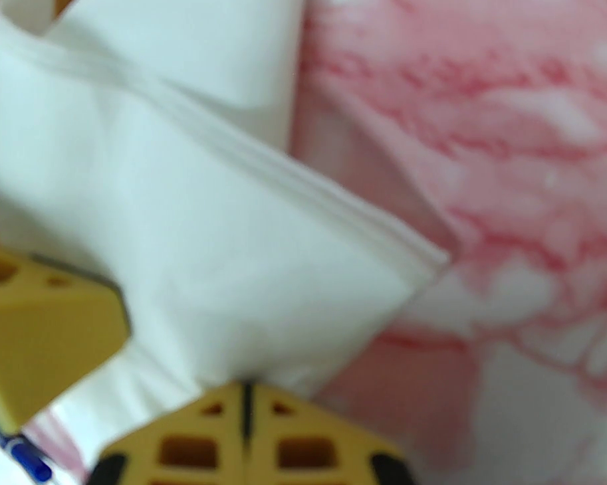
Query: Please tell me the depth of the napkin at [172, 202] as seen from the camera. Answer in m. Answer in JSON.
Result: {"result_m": 0.08}
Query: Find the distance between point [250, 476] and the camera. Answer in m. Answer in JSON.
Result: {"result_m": 0.06}
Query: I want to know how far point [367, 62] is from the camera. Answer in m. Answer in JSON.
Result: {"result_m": 0.07}
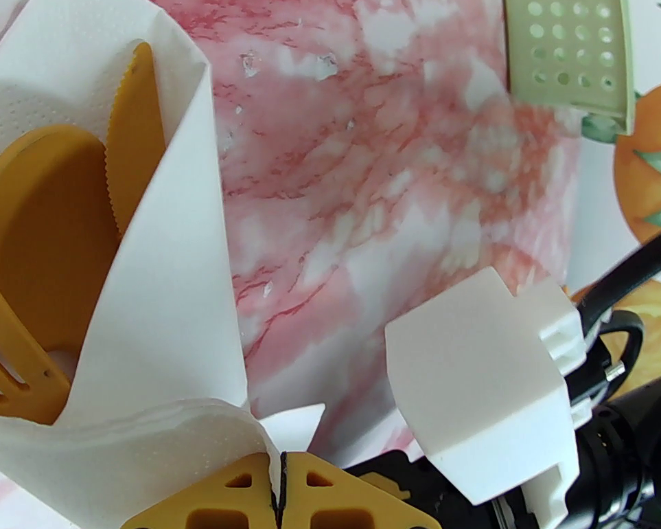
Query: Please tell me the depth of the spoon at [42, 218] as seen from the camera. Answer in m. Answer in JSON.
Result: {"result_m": 0.08}
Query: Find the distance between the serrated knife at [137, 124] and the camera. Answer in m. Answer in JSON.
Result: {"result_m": 0.09}
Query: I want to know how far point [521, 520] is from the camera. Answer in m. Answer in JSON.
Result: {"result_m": 0.13}
